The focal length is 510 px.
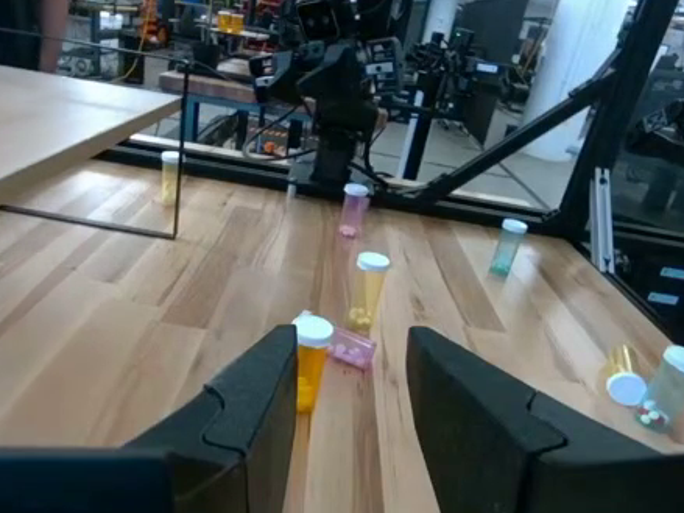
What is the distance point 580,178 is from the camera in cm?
76.1

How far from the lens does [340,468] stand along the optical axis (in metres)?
0.30

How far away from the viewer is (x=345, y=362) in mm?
397

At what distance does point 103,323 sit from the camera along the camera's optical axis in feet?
1.25

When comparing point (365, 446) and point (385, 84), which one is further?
point (385, 84)

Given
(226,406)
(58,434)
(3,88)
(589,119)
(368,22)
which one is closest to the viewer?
(226,406)

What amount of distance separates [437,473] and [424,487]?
23.5 cm

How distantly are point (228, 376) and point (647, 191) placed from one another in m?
1.00

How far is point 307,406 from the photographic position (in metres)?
0.34

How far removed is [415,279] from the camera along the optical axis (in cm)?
55.9

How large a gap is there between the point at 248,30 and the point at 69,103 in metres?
2.10

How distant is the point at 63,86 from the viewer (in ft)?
1.43

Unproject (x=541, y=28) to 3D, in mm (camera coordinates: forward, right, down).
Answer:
(3934, 1517, -1735)

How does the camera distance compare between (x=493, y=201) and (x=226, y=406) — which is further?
(x=493, y=201)

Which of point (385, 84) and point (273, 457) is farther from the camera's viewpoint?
point (385, 84)

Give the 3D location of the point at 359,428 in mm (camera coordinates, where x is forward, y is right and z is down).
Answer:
(335, 11, 114)

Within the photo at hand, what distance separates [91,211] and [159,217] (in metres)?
0.08

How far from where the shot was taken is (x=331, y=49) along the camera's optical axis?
0.55 metres

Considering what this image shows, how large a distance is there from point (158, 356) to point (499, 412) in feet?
1.09

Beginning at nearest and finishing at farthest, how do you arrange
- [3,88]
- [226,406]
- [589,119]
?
[226,406], [3,88], [589,119]

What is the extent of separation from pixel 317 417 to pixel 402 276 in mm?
255

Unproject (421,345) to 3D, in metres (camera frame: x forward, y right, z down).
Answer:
(0.096, 0.015, 0.017)

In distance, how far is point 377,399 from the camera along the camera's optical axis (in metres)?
0.36
